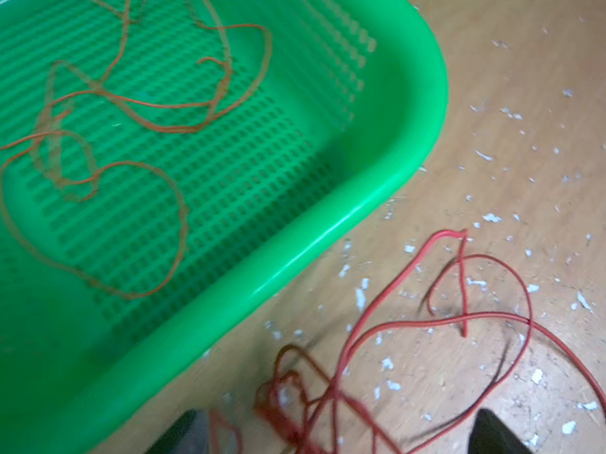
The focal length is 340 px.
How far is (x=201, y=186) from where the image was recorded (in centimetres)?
23.7

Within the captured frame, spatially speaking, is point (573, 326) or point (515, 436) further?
point (573, 326)

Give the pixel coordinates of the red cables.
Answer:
(327, 433)

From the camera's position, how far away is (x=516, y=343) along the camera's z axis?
197 mm

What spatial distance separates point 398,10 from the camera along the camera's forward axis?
0.160 m

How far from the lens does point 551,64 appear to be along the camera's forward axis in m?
0.258

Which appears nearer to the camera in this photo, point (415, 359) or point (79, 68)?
point (415, 359)

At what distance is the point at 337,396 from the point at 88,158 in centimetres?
22.0

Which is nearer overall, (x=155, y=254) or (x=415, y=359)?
(x=415, y=359)

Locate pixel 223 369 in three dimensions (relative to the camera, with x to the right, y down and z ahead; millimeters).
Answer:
(-46, 80, 207)

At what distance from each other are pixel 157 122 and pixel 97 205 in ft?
0.219

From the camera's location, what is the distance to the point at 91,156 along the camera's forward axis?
0.814ft

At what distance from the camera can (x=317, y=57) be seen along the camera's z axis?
0.705 feet

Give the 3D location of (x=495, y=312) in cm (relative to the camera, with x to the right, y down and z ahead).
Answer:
(11.7, 4.9, 19.7)

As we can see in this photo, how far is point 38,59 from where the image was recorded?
0.907 feet

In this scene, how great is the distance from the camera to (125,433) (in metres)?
0.201

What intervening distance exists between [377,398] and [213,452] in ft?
0.317

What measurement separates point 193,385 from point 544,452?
0.667 feet
